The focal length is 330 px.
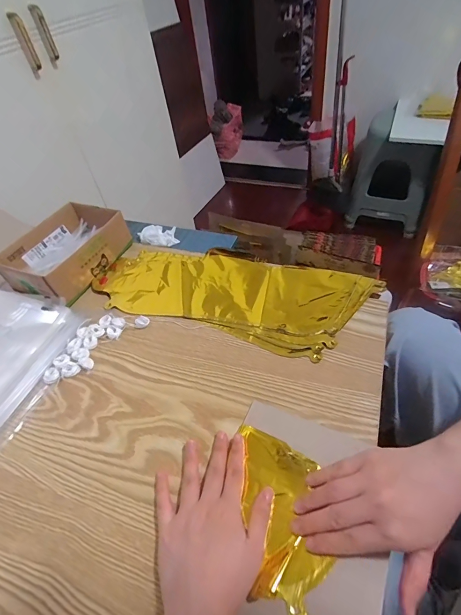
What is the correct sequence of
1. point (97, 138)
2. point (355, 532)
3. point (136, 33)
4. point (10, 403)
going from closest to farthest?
point (355, 532), point (10, 403), point (136, 33), point (97, 138)

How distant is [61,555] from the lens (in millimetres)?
324

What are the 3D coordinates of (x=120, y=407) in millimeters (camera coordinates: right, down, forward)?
(-134, 122, 416)

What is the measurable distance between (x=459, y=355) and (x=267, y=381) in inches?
9.93

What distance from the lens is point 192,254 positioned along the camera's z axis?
23.48 inches

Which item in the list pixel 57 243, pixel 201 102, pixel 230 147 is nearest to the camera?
pixel 57 243

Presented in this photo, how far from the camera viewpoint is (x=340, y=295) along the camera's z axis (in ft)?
1.611

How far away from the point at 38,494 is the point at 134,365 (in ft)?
0.549

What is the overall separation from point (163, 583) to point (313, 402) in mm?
220

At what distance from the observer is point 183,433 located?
1.260ft

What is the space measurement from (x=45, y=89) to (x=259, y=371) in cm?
91.5

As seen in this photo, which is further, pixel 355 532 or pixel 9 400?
pixel 9 400

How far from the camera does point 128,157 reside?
5.190 ft

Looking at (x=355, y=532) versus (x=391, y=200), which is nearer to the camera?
(x=355, y=532)

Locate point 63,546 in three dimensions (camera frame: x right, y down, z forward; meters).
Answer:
(-0.158, 0.226, 0.327)

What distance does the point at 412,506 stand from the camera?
0.271m

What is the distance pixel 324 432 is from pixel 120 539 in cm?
22.6

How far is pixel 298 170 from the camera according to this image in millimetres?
2535

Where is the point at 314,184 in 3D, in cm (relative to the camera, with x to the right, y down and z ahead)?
(51.0, -74.2, 195.4)

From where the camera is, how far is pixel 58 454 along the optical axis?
38.6 centimetres

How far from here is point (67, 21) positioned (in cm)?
111.6

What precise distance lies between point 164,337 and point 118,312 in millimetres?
102
